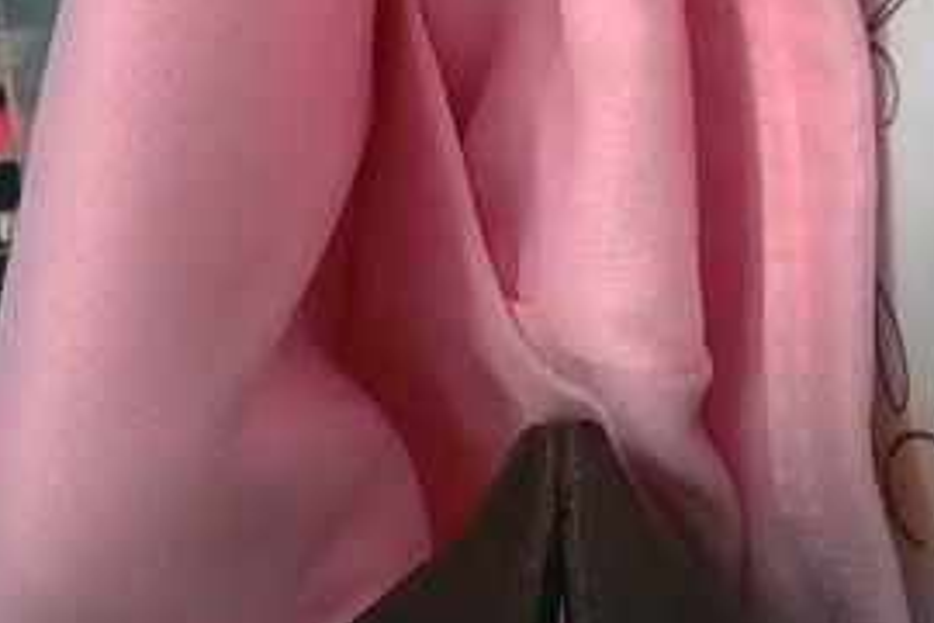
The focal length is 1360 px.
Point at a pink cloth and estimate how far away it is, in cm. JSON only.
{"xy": [454, 122], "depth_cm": 13.8}
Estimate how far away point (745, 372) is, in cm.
11.4
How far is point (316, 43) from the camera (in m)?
0.12
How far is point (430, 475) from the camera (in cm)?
14.4
